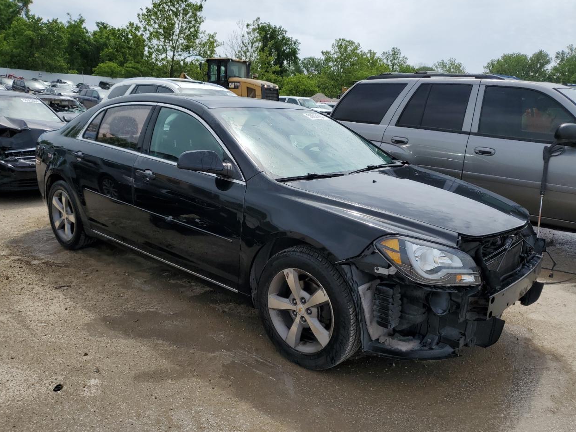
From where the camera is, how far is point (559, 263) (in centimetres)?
528

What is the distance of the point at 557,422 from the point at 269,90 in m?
19.6

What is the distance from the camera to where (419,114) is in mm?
5881

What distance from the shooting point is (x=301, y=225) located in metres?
2.88

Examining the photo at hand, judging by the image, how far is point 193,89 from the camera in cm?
929

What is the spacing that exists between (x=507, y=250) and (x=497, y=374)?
798 millimetres

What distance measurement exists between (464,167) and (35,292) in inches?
177

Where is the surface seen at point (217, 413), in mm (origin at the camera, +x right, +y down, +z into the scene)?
(-374, 1052, 2567)

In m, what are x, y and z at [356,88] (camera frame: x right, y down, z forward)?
(0.93, -1.74, 6.55)

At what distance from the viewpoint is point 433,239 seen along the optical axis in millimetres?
2605

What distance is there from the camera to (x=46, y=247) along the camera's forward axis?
5157 mm

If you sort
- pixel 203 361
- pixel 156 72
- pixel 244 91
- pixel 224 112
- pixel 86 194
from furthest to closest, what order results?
pixel 156 72, pixel 244 91, pixel 86 194, pixel 224 112, pixel 203 361

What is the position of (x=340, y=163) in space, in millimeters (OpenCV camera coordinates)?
(410, -408, 3749)

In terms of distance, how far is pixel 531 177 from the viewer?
16.4 ft

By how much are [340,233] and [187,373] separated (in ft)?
4.13

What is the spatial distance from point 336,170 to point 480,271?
4.48 feet

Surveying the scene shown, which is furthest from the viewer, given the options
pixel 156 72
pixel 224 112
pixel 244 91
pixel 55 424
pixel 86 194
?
pixel 156 72

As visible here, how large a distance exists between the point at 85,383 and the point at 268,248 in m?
1.33

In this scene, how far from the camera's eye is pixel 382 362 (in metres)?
3.16

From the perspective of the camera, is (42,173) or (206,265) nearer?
(206,265)

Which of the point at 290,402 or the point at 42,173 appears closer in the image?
the point at 290,402

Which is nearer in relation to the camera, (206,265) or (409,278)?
(409,278)

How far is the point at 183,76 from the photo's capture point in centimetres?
1568
